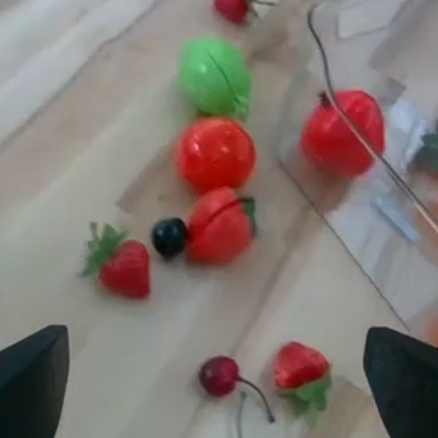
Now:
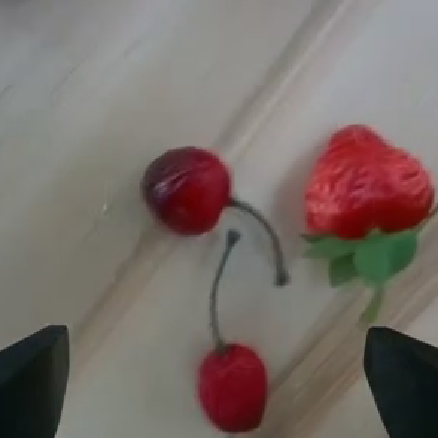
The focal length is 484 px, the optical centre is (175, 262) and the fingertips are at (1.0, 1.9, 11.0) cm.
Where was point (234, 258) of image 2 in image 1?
[246, 406]
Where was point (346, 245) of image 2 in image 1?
[295, 390]
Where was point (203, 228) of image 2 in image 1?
[228, 391]
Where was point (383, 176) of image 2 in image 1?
[305, 358]
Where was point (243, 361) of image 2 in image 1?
out of view
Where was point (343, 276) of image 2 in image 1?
[301, 408]
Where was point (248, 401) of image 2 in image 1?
out of view
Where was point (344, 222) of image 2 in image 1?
[291, 380]
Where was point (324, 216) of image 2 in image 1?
[282, 379]
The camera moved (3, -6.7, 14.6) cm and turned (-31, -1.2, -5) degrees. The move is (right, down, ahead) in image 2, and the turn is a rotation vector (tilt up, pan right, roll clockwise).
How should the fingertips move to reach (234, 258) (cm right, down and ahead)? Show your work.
Same point in image 1: (246, 406)
Lens distortion: small
Without the rotation = (246, 406) rotated by (31, 1.2, 5) degrees = (254, 144)
Disparity in y = 144 − 258 = -114 px
Pixels from centre = 144 − 262 = -118 px
Depth = (focal length × move down − pixels from centre × move ahead) ÷ disparity = (484 × (-6.7) − (-118) × 14.6) ÷ (-114) = (-3242.8 − (-1722.8)) ÷ (-114) = -1520 ÷ (-114) = 13.3 cm
Right of the camera = (x − centre x) × depth ÷ focal length = (234 − 175) × 13.3 ÷ 484 = 1.6 cm
Down from the camera = (y − centre y) × depth ÷ focal length = (258 − 262) × 13.3 ÷ 484 = -0.1 cm
Offset = (right, down, depth) − fingertips = (1.6, -0.1, 13.3) − (1.0, 1.9, 11.0) = (0.6, -2.0, 2.3) cm
Would the fingertips close on that exact spot? no
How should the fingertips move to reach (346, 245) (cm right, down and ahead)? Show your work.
Same point in image 1: (295, 390)
Lens distortion: small
Without the rotation = (295, 390) rotated by (31, 1.2, 5) degrees = (306, 133)
Disparity in y = 133 − 245 = -112 px
Pixels from centre = 133 − 262 = -129 px
Depth = (focal length × move down − pixels from centre × move ahead) ÷ disparity = (484 × (-6.7) − (-129) × 14.6) ÷ (-112) = (-3242.8 − (-1883.4)) ÷ (-112) = -1359.4 ÷ (-112) = 12.1 cm
Right of the camera = (x − centre x) × depth ÷ focal length = (346 − 175) × 12.1 ÷ 484 = 4.3 cm
Down from the camera = (y − centre y) × depth ÷ focal length = (245 − 262) × 12.1 ÷ 484 = -0.4 cm
Offset = (right, down, depth) − fingertips = (4.3, -0.4, 12.1) − (1.0, 1.9, 11.0) = (3.3, -2.3, 1.1) cm
Would the fingertips close on that exact spot? no
